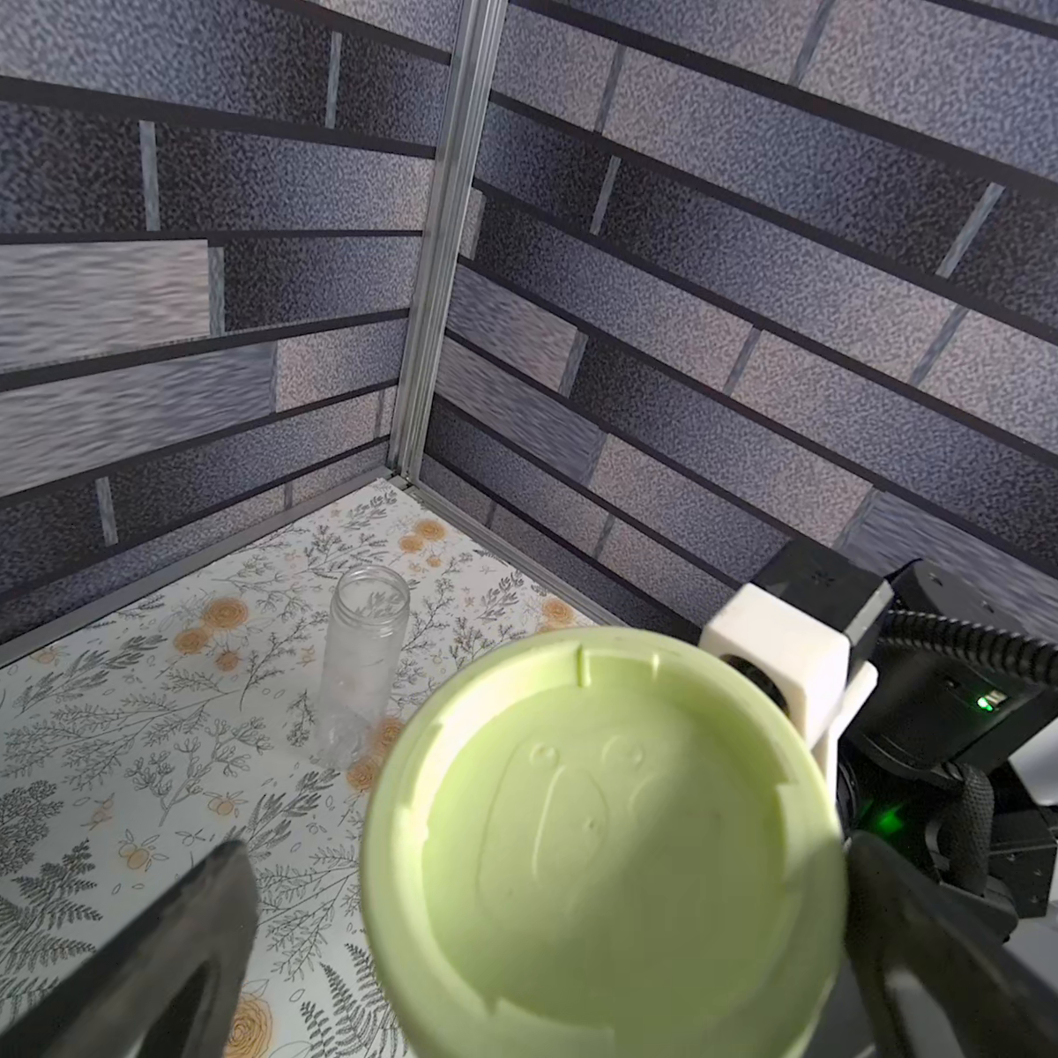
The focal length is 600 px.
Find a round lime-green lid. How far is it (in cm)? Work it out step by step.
Position in the image: (604, 883)
Opposite edges: (362, 842), (840, 842)
Size in pixels = 840 - 362 = 478 px
Real size ~ 7.2 cm
Depth = focal length * real size / size in pixels = 600 * 7.2 / 478 = 9.0 cm
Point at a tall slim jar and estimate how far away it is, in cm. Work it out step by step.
Position in the image: (368, 600)
Opposite edges: (324, 662), (395, 672)
Size in pixels = sqrt((395 - 324)**2 + (672 - 662)**2) = 72 px
Real size ~ 5.2 cm
Depth = focal length * real size / size in pixels = 600 * 5.2 / 72 = 43.3 cm
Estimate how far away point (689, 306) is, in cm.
63.1
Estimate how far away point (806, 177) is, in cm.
53.8
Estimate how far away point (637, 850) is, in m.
0.096
